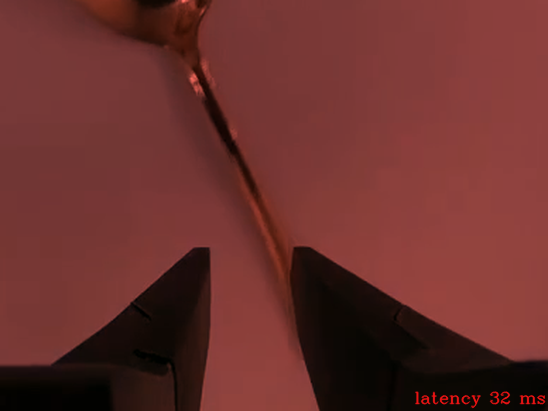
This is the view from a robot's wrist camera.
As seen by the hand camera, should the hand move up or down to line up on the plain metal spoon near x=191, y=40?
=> Up, in the camera frame.
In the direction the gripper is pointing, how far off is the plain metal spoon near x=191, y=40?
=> The plain metal spoon near x=191, y=40: 3.2 cm.
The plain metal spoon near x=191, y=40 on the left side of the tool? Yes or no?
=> Yes.
